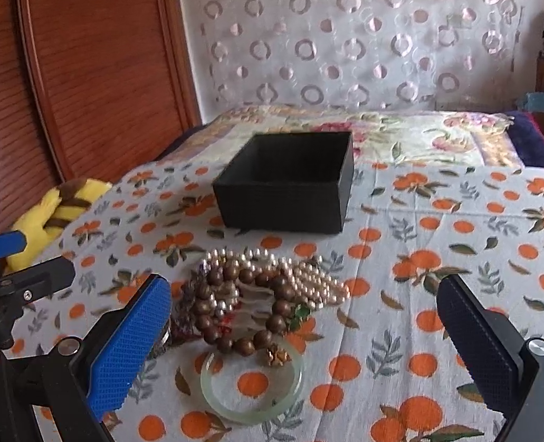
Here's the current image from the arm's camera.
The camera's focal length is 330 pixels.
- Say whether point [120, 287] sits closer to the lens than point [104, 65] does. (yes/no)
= yes
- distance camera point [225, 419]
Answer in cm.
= 18
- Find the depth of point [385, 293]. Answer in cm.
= 24
